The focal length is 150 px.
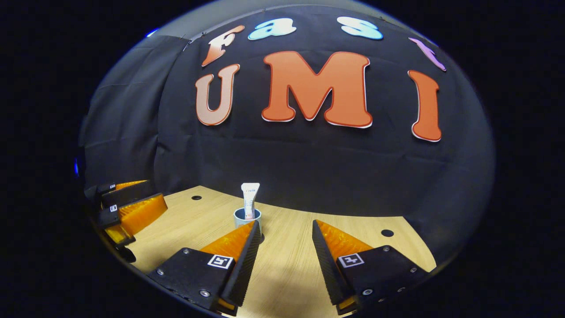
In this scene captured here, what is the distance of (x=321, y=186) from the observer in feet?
1.694

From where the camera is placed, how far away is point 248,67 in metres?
0.437

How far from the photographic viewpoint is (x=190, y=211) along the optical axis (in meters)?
0.502

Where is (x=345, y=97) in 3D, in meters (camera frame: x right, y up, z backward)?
(0.201, 0.237, -0.378)

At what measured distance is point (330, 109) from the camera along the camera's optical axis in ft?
1.342

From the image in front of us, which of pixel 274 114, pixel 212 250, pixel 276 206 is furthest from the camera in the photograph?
pixel 276 206

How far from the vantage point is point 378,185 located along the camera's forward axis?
1.443 feet

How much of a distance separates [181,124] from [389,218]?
1.133m

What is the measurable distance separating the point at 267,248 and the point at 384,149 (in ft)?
1.737

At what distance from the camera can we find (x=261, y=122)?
0.501 m

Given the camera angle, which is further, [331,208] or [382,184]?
[331,208]

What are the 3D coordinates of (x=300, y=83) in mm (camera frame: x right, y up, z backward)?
(58, 305, -408)

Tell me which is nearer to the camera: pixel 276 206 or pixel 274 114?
pixel 274 114

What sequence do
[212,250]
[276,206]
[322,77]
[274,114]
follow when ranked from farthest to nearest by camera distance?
[276,206]
[274,114]
[322,77]
[212,250]

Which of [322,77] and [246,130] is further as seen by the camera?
[246,130]

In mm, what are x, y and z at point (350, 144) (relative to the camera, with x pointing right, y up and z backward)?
(222, 68, -430)

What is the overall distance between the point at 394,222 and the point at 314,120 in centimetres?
61.7

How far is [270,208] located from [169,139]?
2.086ft

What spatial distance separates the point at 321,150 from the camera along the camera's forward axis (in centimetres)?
47.1

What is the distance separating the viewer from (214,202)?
0.617m

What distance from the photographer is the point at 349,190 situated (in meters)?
0.485

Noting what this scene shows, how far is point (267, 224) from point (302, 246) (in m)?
0.178

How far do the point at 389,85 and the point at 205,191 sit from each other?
1.036 meters
